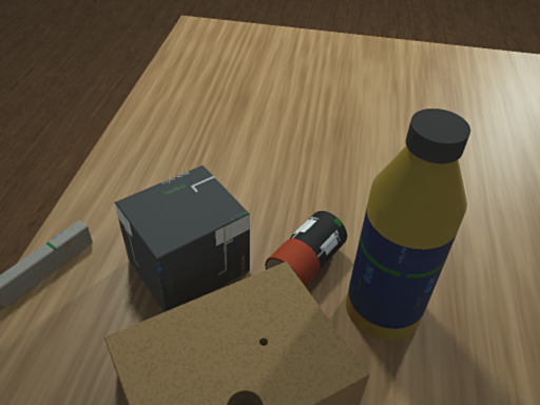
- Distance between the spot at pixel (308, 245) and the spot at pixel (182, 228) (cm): 9.2
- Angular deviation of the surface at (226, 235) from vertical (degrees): 0
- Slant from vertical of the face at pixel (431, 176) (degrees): 24
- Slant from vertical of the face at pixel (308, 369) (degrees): 90
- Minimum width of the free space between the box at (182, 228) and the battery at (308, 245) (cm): 1.3
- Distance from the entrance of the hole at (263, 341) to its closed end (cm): 0.6
